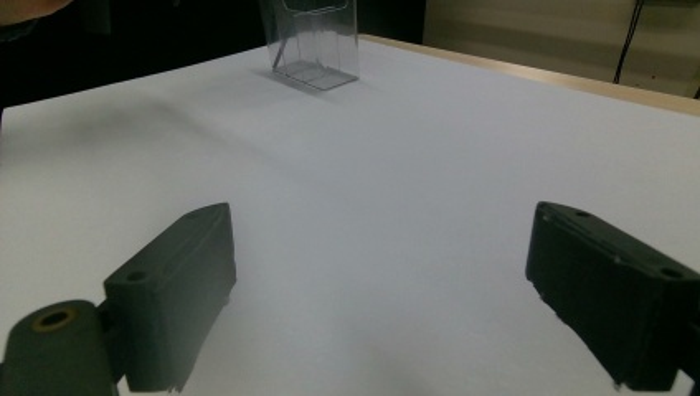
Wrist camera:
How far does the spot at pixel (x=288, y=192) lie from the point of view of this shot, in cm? 26.9 cm
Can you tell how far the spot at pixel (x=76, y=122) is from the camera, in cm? 41.3 cm
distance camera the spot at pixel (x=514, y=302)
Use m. 0.176 m
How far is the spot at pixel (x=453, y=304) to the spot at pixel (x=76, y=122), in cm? 45.8 cm
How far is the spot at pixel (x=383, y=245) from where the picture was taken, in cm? 21.7 cm
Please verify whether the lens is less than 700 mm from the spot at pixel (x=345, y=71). yes
